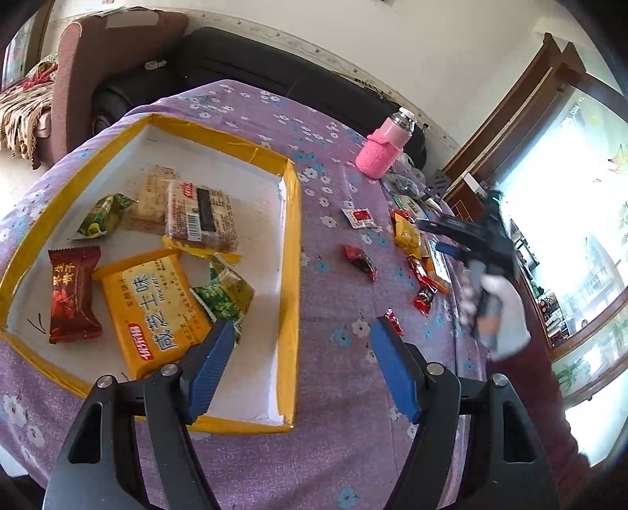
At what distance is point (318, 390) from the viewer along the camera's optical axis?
190mm

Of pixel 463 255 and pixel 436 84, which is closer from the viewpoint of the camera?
pixel 463 255

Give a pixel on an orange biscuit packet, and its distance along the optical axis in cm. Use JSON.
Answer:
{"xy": [152, 306], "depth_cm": 14.4}

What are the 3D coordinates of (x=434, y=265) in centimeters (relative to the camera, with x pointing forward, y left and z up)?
(40.1, -24.6, -1.5)

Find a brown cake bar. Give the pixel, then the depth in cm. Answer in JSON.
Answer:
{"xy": [201, 216], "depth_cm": 20.5}

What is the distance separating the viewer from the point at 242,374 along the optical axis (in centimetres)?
16.6

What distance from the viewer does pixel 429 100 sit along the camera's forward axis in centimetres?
134.5

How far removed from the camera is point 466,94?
1229mm

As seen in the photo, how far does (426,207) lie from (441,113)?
1.45 metres

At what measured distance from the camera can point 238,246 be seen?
0.24 metres

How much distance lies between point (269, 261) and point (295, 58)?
150.6 centimetres

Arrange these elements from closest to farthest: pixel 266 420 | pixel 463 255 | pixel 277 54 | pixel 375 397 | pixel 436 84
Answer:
pixel 266 420 < pixel 375 397 < pixel 463 255 < pixel 277 54 < pixel 436 84

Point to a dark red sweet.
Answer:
(72,294)

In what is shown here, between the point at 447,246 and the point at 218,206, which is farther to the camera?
the point at 447,246

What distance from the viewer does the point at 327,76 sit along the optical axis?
1188 millimetres

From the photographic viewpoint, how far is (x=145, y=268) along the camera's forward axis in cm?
15.6

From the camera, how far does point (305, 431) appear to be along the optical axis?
0.16 meters

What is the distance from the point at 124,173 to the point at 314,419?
1.047 feet

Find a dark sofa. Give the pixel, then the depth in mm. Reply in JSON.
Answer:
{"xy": [235, 59], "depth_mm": 1055}

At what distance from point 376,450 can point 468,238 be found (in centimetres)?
27.1

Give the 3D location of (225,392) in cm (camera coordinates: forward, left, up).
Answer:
(15.1, 5.6, -9.9)
